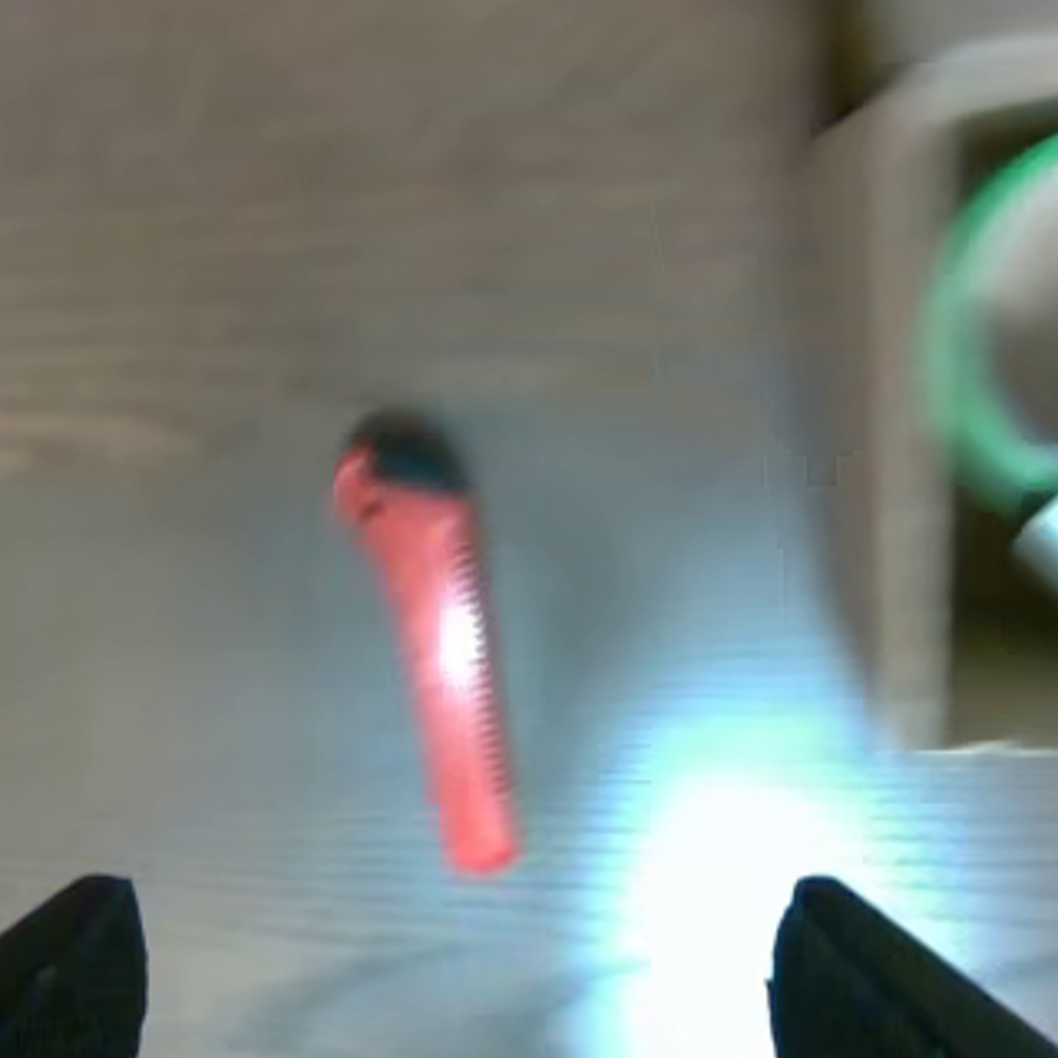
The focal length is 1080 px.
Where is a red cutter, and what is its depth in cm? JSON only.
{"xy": [408, 507], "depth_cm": 31.8}
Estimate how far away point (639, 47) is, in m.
0.290
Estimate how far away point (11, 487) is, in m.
0.356
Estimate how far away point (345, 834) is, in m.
0.370
